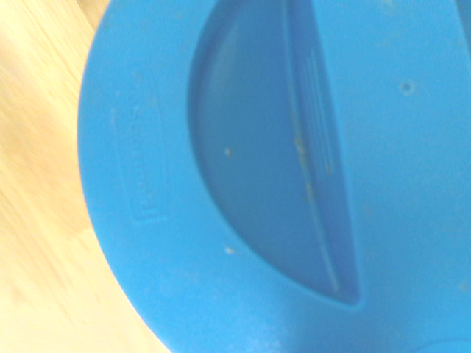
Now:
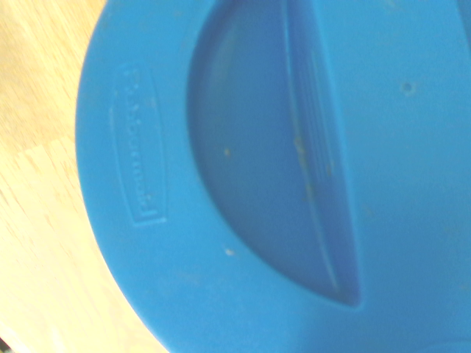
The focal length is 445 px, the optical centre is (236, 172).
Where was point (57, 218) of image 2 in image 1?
[108, 301]
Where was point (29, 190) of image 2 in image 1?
[82, 273]
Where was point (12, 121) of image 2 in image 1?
[66, 209]
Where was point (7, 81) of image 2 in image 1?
[62, 174]
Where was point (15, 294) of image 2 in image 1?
out of view
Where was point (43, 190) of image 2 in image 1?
[94, 272]
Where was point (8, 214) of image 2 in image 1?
[64, 301]
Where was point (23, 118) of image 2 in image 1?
[75, 205]
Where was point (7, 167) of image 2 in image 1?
[63, 253]
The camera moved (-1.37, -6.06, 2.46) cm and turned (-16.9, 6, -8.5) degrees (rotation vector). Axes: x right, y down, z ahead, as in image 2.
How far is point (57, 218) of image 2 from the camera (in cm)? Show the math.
Match in image 1: (108, 301)
Lens distortion: small
Without the rotation = (108, 301) rotated by (16.9, -6, 8.5) degrees = (53, 145)
Disparity in y = 145 - 218 = -73 px
Pixels from centre = 145 - 172 = -27 px
Depth = (focal length × move down - pixels from centre × move ahead) / disparity = (445 × (-6.06) - (-27) × 2.46) / (-73) = (-2696.7 - (-66.42)) / (-73) = -2630.28 / (-73) = 36.0 cm
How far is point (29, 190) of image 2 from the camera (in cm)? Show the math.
Match in image 1: (82, 273)
Lens distortion: small
Without the rotation = (82, 273) rotated by (16.9, -6, 8.5) degrees = (26, 114)
Disparity in y = 114 - 190 = -76 px
Pixels from centre = 114 - 172 = -58 px
Depth = (focal length × move down - pixels from centre × move ahead) / disparity = (445 × (-6.06) - (-58) × 2.46) / (-76) = (-2696.7 - (-142.68)) / (-76) = -2554.02 / (-76) = 33.6 cm
